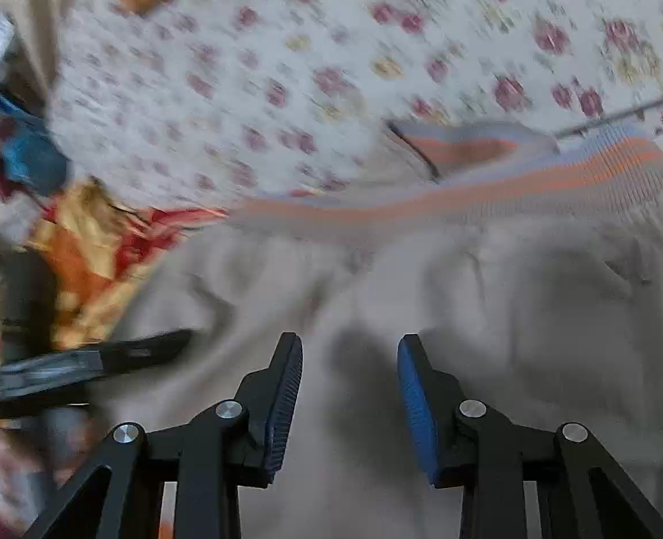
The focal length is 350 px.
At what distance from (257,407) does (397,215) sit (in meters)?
0.171

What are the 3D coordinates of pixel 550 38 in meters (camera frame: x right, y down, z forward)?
(0.166, -0.175, 0.185)

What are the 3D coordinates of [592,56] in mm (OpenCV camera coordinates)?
(196, -158, 173)

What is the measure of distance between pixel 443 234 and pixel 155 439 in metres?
0.171

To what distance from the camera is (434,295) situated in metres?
0.162

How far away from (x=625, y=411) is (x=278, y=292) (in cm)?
19.3

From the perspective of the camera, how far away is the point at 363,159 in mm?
313

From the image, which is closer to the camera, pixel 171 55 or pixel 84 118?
pixel 171 55

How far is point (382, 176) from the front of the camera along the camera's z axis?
0.268 m

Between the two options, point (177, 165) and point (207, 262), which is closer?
point (207, 262)

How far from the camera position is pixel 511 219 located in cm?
18.1

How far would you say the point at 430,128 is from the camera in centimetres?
25.7

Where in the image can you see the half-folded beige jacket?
[512,318]

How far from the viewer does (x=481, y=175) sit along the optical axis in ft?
0.684

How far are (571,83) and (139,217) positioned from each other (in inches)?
24.34

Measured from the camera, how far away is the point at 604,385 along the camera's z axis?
10.4cm

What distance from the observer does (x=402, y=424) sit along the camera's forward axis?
0.408 feet

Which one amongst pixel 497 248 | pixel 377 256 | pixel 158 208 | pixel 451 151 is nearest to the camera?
pixel 497 248
